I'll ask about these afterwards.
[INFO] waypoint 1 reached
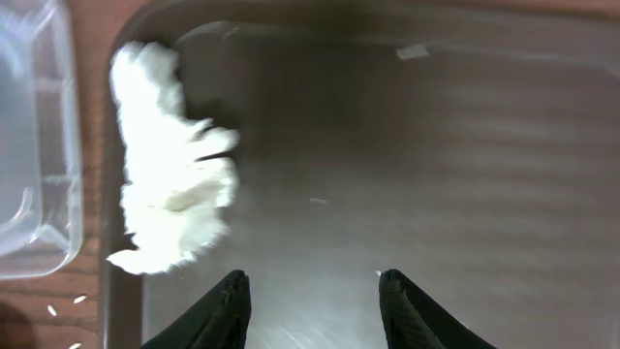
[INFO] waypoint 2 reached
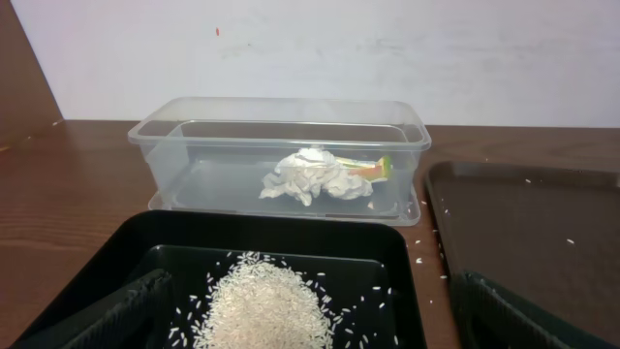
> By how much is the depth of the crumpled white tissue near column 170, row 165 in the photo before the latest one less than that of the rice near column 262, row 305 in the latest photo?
5.3 inches.
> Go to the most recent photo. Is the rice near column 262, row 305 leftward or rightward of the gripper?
Left.
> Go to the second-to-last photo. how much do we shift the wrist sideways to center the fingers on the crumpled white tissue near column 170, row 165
Left by 2.4 inches.
